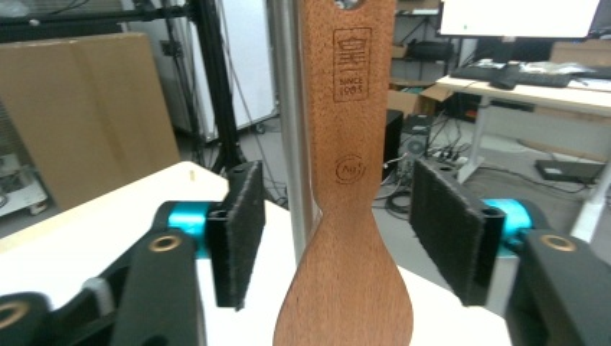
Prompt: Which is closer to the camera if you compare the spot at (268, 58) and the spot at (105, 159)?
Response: The spot at (105, 159)

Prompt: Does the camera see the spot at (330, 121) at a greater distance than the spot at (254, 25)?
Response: No

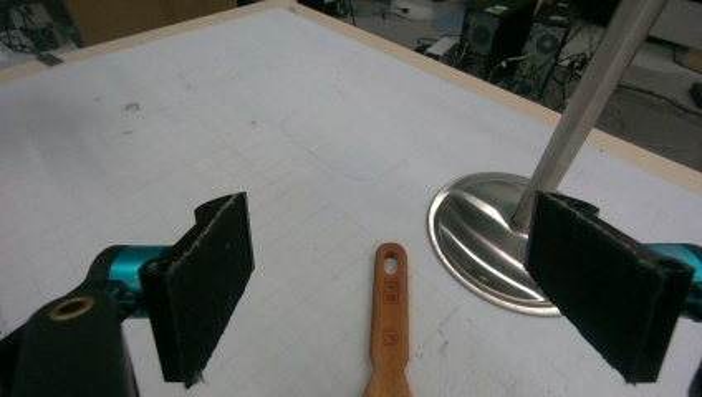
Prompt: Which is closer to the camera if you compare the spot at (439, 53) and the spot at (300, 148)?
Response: The spot at (300, 148)

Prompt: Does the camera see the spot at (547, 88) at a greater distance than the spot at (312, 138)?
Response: Yes

